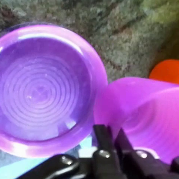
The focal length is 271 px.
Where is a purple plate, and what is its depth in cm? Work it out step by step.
Location: (36, 91)
Edge pixels: (13, 155), (57, 26)
Size in pixels = √((57 − 13)² + (155 − 26)²) = 136 px
Physical size ≈ 18.5 cm
Depth = focal length × physical size / size in pixels = 271 × 18.5 / 136 = 36.9 cm
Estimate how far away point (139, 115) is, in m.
0.228
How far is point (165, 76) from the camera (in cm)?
36.1
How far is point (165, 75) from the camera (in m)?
0.361
